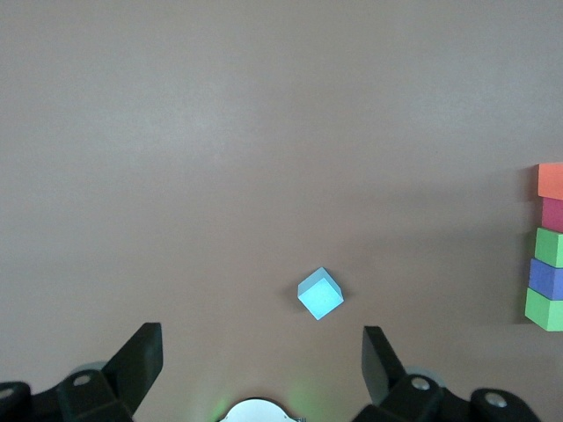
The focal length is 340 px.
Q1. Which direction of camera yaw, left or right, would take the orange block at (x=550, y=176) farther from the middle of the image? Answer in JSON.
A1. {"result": "left"}

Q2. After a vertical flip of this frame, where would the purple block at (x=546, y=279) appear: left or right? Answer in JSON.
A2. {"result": "right"}

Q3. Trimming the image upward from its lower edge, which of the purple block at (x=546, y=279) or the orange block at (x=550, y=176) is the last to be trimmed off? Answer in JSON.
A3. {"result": "the orange block"}

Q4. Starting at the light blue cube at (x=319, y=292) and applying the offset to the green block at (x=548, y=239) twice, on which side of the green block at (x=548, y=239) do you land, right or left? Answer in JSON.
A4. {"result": "right"}

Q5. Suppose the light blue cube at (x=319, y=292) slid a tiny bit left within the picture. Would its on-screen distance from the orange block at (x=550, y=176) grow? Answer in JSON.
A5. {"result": "yes"}

